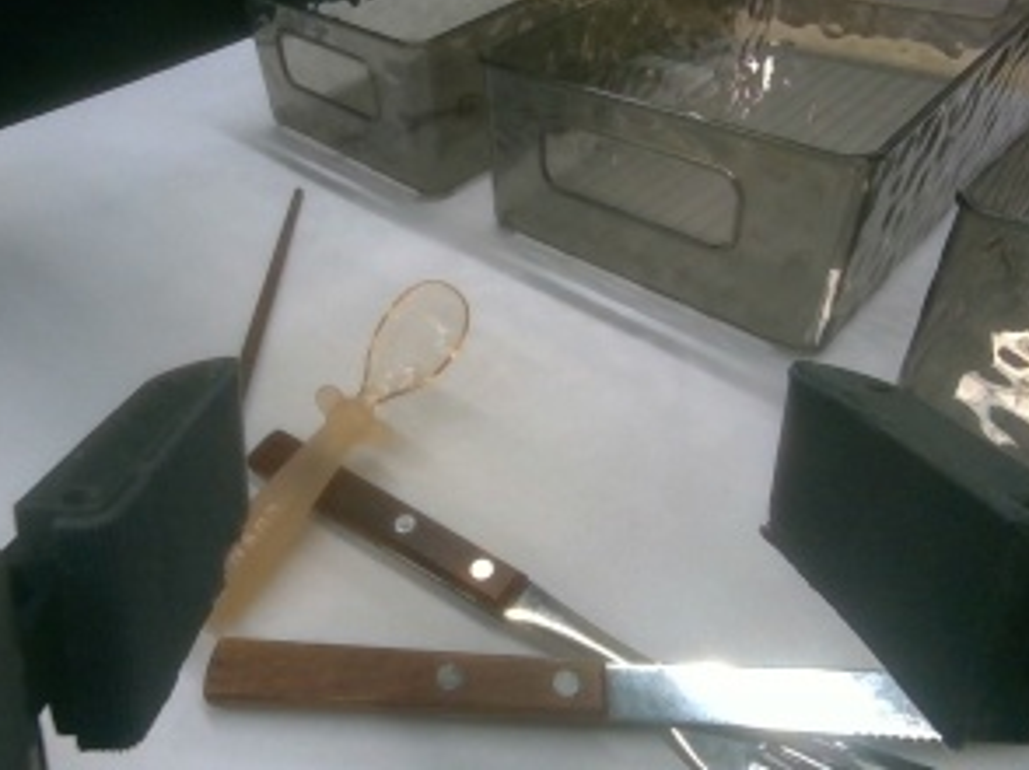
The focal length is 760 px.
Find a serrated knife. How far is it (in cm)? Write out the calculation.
Position in the image: (288, 673)
Edges: (569, 722), (573, 663)
Span in the image = sqrt((573 - 569)^2 + (722 - 663)^2) = 59 px
True span: about 1.3 cm
Distance from the camera = focal length * true span / span in the image = 760 * 1.3 / 59 = 16.7 cm
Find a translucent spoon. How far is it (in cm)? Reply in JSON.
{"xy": [421, 323], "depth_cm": 29.9}
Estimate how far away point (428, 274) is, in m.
0.325
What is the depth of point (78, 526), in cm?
6.3
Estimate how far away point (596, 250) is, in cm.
30.6
